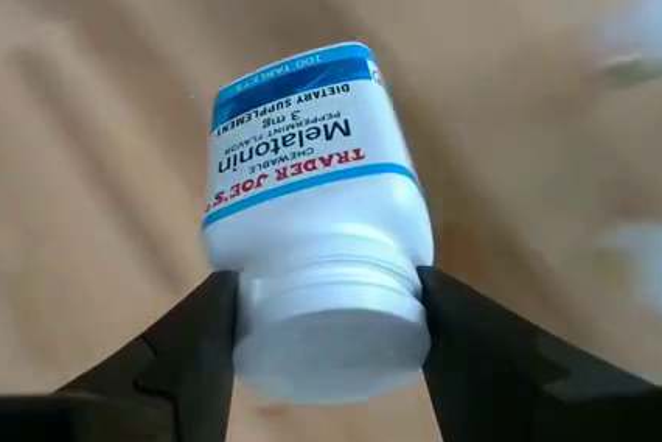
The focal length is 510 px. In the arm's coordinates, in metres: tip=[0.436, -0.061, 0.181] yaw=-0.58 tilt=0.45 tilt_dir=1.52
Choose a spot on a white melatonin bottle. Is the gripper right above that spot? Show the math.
White melatonin bottle: pixel (306, 179)
Where the gripper would land: (328, 288)
Error right in the picture ≈ -0.003 m
Error up in the picture ≈ 0.023 m
Picture right, in the arm's axes = (cos(yaw), sin(yaw)) = (cos(-0.58), sin(-0.58)) = (0.836, -0.548)
Picture up, in the arm's axes = (-sin(yaw), cos(yaw)) = (0.548, 0.836)
Move = error right * picture right + error up * picture up = -0.003 * (0.836, -0.548) + 0.023 * (0.548, 0.836) = (0.010, 0.021) m
Goal = tip + move = (0.436, -0.061) + (0.010, 0.021) = (0.446, -0.040) m
Distance to move = sqrt(0.010^2 + 0.021^2) = 0.023 m
Lined up (within 0.02 m)? 0.023 >= 0.02, so no
